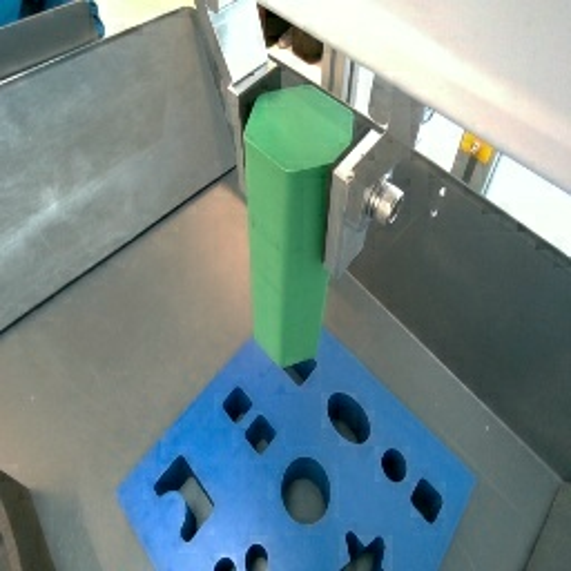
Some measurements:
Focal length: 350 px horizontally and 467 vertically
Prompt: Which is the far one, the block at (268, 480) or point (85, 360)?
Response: Probably point (85, 360).

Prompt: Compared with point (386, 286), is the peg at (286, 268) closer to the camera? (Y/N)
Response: Y.

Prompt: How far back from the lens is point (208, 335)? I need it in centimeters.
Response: I'd estimate 43.9 centimeters.

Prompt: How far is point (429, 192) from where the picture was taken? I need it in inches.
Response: Depth: 13.9 inches.

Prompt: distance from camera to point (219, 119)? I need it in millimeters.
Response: Its depth is about 586 millimeters.

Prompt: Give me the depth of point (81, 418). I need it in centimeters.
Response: Estimated at 38.7 centimeters.

